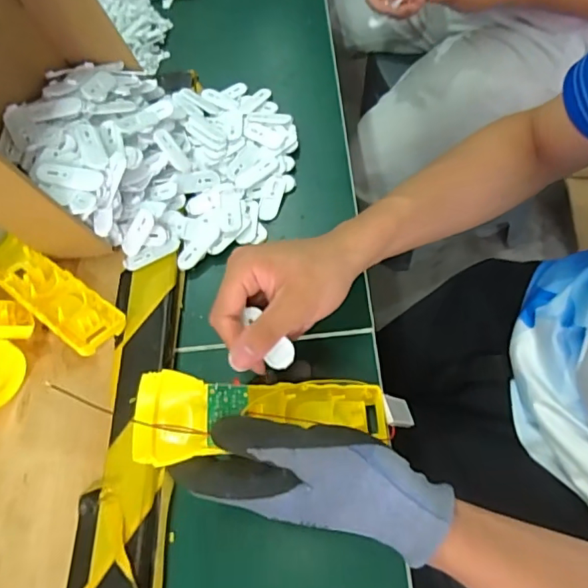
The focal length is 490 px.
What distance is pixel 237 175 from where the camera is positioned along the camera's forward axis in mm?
476

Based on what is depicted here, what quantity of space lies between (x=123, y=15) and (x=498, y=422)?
64.6 centimetres

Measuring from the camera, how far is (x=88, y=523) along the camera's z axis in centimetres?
35.3

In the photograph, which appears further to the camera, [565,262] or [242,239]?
[565,262]

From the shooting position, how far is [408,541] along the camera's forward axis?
0.304 metres

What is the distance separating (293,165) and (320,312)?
196 mm

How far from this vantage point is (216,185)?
1.547 ft

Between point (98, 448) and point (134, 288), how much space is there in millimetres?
125

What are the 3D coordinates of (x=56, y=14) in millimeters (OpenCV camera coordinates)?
(-216, -257, 432)

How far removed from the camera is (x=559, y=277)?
474mm

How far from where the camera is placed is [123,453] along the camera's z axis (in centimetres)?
37.1

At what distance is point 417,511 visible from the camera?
29.7 cm

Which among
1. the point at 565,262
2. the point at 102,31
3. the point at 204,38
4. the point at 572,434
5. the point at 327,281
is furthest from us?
the point at 204,38

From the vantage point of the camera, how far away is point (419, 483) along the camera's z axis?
1.009 ft

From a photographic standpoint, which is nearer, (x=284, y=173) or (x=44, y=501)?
(x=44, y=501)

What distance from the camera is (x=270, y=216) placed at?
18.21 inches

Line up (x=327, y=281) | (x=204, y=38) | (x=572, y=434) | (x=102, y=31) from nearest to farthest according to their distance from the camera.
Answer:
(x=327, y=281), (x=572, y=434), (x=102, y=31), (x=204, y=38)

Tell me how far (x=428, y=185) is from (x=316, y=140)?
0.157 meters

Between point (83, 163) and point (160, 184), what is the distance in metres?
0.074

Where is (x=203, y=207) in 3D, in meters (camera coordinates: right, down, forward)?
(-0.084, -0.085, 0.463)

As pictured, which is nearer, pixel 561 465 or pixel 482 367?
pixel 561 465

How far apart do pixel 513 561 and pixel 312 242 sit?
229 millimetres

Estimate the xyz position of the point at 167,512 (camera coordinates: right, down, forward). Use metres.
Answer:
(-0.084, 0.143, 0.363)
